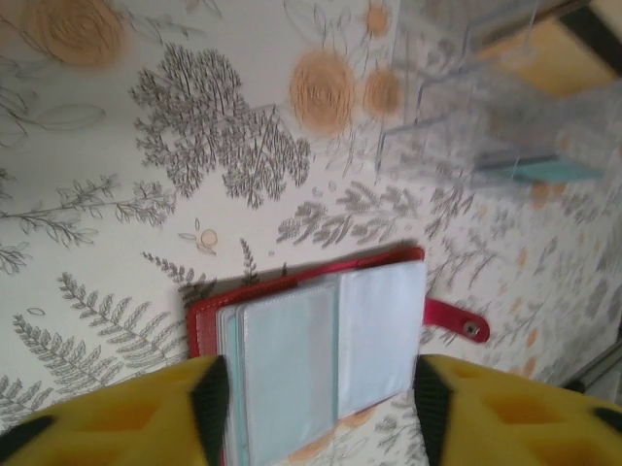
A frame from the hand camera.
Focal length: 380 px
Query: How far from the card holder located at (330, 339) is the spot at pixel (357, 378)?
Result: 39mm
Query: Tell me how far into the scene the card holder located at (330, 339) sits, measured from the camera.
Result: 210mm
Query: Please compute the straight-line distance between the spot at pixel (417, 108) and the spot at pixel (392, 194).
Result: 55mm
